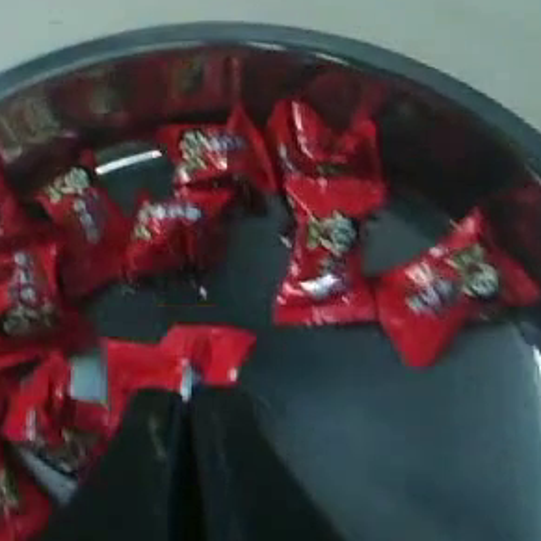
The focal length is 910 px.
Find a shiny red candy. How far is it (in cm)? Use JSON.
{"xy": [463, 276], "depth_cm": 25.1}
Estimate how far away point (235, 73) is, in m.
0.268
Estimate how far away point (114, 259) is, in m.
0.269
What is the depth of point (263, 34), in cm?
26.3
